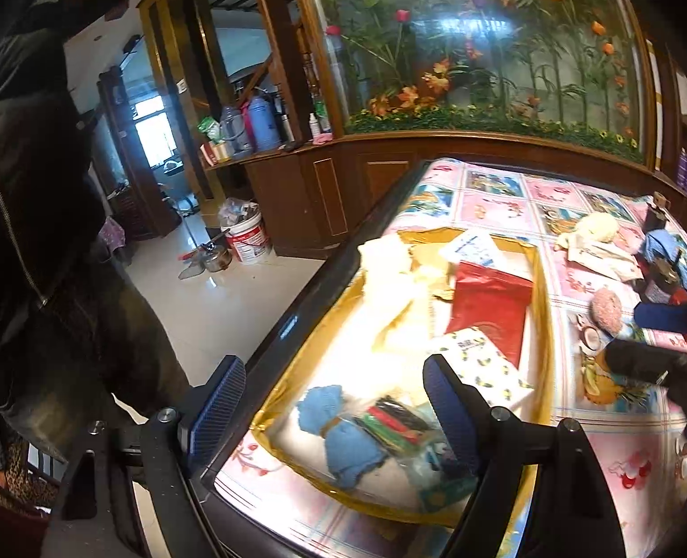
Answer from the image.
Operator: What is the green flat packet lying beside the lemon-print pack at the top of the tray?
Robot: The flat packet there is red, not green.
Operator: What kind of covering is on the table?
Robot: The table has a colourful patterned cloth with pictures in pink and blue squares.
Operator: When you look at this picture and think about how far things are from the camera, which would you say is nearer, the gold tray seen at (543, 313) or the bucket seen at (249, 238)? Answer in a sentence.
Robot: The gold tray is in front.
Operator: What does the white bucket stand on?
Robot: The pale, shiny floor
